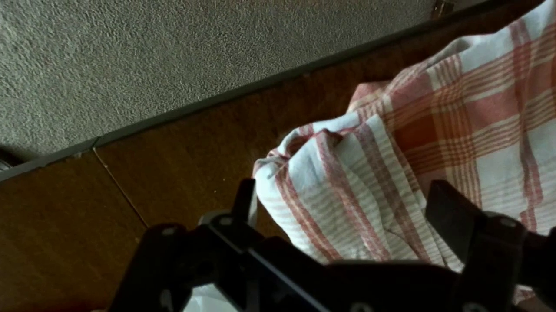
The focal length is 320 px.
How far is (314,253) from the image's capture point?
20.1 centimetres

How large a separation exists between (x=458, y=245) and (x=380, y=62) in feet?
0.344

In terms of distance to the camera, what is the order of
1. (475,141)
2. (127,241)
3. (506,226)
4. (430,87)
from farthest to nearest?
(127,241) > (475,141) > (430,87) > (506,226)

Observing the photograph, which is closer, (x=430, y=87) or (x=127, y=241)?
(x=430, y=87)

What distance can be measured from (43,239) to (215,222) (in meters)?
0.160

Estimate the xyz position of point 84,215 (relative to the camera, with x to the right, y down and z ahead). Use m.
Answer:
(-0.122, 0.036, 0.200)

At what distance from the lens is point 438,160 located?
0.654 feet

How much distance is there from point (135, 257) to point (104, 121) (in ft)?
3.115

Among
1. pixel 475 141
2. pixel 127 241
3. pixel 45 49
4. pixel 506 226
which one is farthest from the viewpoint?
pixel 45 49

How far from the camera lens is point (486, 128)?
0.615 feet

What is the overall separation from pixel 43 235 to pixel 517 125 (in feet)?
0.978

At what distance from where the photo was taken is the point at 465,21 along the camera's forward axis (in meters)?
0.182

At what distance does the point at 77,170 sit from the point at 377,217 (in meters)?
0.179

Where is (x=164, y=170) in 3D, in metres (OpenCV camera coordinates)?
(-0.071, 0.008, 0.194)

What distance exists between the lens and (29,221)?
19.7 centimetres

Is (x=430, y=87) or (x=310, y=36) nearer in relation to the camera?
(x=430, y=87)

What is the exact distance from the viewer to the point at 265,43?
87.5 centimetres

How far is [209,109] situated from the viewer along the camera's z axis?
181 millimetres

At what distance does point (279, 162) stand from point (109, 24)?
0.832 metres

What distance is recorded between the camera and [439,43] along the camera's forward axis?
18.1 cm

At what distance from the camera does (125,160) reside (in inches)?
7.37

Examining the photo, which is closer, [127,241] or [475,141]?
[475,141]

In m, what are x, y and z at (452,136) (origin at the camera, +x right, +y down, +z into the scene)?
(0.103, -0.012, 0.191)
